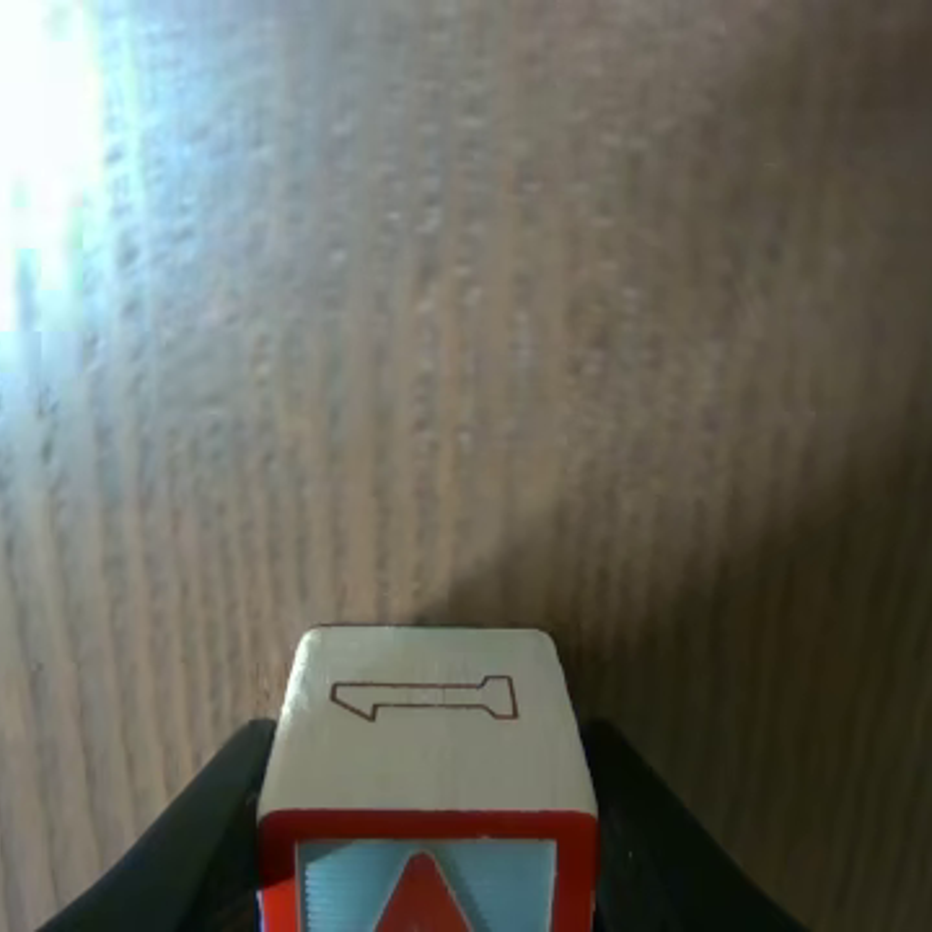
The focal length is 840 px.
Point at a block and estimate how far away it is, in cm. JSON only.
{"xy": [428, 811], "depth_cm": 7.2}
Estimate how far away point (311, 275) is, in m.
0.087
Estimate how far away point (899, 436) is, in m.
0.094
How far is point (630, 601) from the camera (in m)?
0.101
